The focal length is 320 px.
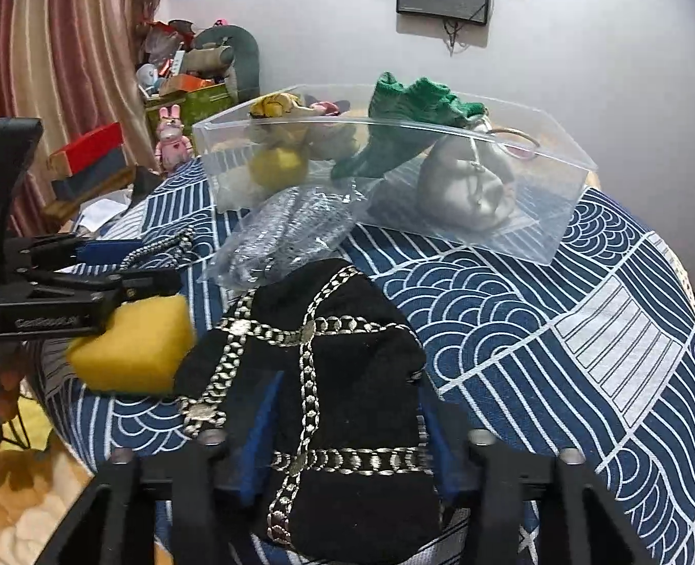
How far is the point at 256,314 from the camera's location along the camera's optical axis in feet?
0.434

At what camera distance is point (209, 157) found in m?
0.205

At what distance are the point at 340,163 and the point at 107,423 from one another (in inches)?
7.42

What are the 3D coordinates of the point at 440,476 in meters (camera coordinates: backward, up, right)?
(-0.068, -0.050, 0.024)

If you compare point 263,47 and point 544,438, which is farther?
point 263,47

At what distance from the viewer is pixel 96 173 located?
0.759 metres

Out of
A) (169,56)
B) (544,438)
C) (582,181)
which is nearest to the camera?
(544,438)

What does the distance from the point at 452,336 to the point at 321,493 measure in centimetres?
8.9

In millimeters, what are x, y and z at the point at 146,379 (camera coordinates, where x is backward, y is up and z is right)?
(-111, -41, -86)

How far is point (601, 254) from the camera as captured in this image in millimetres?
164

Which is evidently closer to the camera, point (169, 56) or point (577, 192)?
point (577, 192)

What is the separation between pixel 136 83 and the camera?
1194mm

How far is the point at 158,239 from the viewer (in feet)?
0.743

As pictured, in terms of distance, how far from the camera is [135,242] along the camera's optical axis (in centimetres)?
21.8

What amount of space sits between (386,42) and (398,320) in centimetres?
156.3

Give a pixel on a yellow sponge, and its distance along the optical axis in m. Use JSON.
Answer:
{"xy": [133, 345], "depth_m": 0.110}

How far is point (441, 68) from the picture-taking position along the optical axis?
1.166 meters

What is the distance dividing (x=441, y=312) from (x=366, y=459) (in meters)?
0.084
